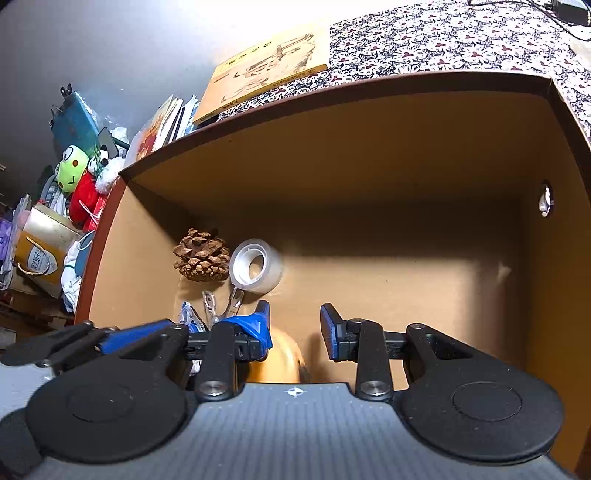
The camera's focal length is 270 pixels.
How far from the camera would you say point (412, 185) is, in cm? 16.4 centimeters.
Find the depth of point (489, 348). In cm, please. 12.4 centimeters.
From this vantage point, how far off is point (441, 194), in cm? 16.4 centimeters.
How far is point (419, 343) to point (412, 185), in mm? 118 millimeters.
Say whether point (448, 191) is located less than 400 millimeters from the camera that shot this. Yep.
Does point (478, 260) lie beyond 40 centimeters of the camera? Nope.
